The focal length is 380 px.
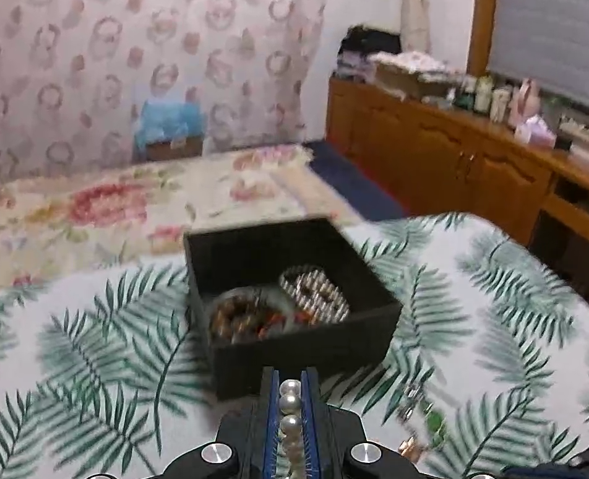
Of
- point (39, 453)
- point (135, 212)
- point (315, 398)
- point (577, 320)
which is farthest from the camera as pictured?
point (135, 212)

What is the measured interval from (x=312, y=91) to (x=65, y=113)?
4.755 feet

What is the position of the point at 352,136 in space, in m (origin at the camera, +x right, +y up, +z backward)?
(0.341, 0.611, -2.173)

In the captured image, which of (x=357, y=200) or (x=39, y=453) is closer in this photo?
(x=39, y=453)

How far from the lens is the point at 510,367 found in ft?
0.880

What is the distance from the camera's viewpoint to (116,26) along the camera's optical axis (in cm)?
159.4

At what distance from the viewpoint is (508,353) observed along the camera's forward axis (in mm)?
283

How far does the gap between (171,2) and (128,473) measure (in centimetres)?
211.3

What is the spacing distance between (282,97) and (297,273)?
2.008 metres

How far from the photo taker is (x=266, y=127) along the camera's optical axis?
2.204 m

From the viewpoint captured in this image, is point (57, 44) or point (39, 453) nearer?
point (39, 453)

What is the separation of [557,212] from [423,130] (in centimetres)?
74.5

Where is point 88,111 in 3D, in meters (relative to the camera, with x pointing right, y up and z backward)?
(-1.082, 0.712, -1.734)

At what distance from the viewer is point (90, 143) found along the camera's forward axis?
182.1 cm

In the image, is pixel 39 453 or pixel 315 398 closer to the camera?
pixel 315 398

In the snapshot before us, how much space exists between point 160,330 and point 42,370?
0.104 m

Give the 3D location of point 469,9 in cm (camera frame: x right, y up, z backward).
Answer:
(93.7, 127.8, -163.5)

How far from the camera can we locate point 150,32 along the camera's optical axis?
1.698 meters

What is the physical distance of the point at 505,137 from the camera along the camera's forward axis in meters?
1.302

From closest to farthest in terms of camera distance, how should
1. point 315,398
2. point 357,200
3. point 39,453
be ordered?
point 315,398, point 39,453, point 357,200

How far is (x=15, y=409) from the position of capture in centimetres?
19.8

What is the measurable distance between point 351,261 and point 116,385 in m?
0.204

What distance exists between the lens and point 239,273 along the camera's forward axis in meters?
0.327
